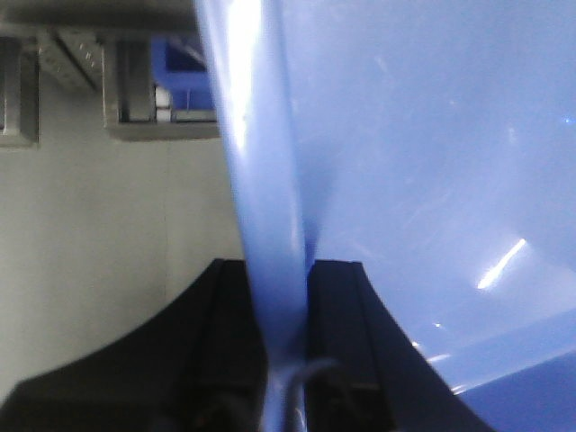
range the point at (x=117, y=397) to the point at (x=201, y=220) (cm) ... 104
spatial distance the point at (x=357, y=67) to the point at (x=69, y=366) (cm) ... 13
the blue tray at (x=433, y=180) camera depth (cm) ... 19
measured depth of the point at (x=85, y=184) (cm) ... 100
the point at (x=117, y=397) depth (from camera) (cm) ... 6
